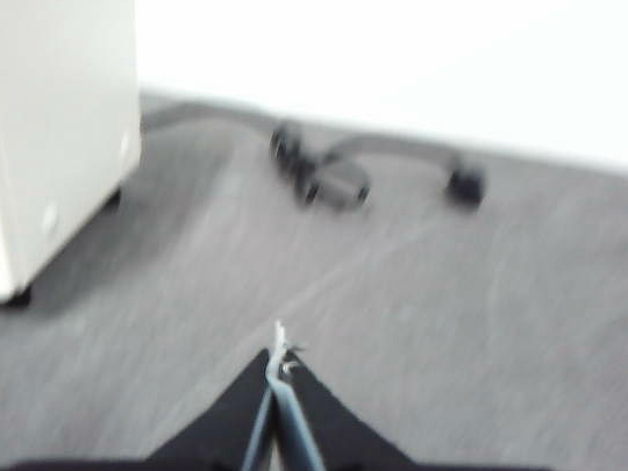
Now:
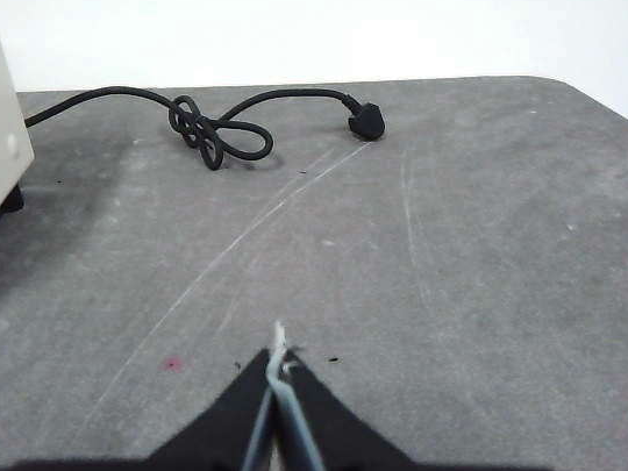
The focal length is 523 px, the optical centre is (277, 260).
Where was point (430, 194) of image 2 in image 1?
[519, 284]
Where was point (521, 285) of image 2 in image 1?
[601, 410]
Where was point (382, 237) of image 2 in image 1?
[460, 320]
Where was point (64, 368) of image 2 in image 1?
[129, 381]
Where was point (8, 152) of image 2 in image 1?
[119, 151]
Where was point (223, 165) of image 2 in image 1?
[315, 201]
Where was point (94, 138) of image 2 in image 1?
[196, 150]
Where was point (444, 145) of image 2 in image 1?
[542, 233]
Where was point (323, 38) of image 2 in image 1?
[437, 95]
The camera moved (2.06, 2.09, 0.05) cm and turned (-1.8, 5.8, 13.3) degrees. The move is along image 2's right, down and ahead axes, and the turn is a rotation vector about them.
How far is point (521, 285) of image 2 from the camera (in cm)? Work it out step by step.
Same point in image 1: (601, 410)
Lens distortion: small
With the camera's turn undone = (601, 410) rotated by (1.8, -5.8, -13.3) degrees = (552, 317)
Shift in y = 317 - 285 = 32 px
Pixels from centre = 317 - 260 = 57 px
Depth = (focal length × move down - pixels from centre × move ahead) / shift = (523 × 2.09 - 57 × 0.05) / 32 = (1093.07 - 2.85) / 32 = 1090.22 / 32 = 34.1 cm
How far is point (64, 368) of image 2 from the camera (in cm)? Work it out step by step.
Same point in image 1: (129, 381)
Lens distortion: small
With the camera's turn undone = (129, 381) rotated by (1.8, -5.8, -13.3) degrees = (103, 405)
Shift in x = 103 - 64 = 39 px
Pixels from centre = 103 - 277 = -174 px
Depth = (focal length × move right - pixels from centre × move ahead) / shift = (523 × 2.06 - (-174) × 0.05) / 39 = (1077.38 - (-8.7)) / 39 = 1086.08 / 39 = 27.8 cm
